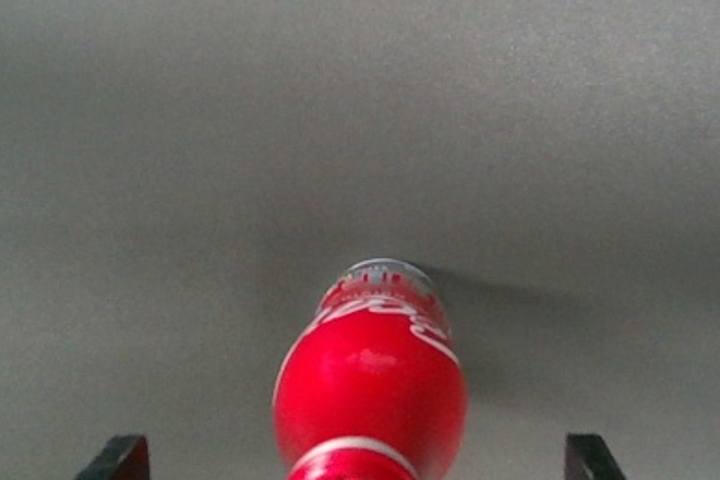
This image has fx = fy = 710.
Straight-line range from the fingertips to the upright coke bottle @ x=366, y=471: 0.029 metres.
